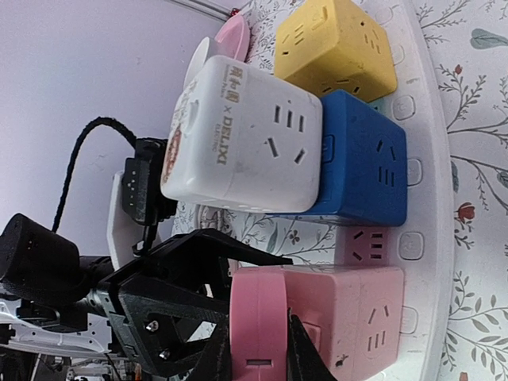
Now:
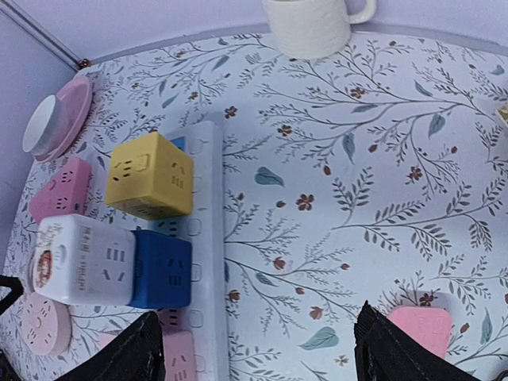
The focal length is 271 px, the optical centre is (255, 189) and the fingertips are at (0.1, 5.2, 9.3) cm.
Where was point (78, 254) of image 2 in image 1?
[218, 105]
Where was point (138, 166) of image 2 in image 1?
[313, 22]
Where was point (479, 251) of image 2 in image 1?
out of view
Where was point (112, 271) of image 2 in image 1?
[282, 144]
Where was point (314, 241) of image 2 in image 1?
out of view
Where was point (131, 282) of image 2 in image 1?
[316, 170]
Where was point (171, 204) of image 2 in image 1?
[370, 68]
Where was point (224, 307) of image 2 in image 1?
[452, 230]
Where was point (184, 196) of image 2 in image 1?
[384, 64]
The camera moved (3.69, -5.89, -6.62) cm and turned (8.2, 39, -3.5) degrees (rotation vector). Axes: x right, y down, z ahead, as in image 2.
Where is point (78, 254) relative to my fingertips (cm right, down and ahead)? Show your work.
In image 1: (218, 105)
Lens distortion: too large to triangulate
Depth by eye ≈ 13.3 cm
Right of the camera ≈ -10.5 cm
Down from the camera ≈ 3.9 cm
Offset = (right, down, depth) - fingertips = (-10.5, 3.9, 13.3) - (0.1, 5.2, 9.3) = (-10.6, -1.3, 4.0) cm
Between the fingers? no
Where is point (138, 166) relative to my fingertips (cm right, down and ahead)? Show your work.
In image 1: (313, 22)
Lens distortion: too large to triangulate
Depth by eye ≈ 20.8 cm
Right of the camera ≈ -9.6 cm
Down from the camera ≈ -1.9 cm
Offset = (right, down, depth) - fingertips = (-9.6, -1.9, 20.8) - (0.1, 5.2, 9.3) = (-9.7, -7.1, 11.5) cm
Between the fingers? no
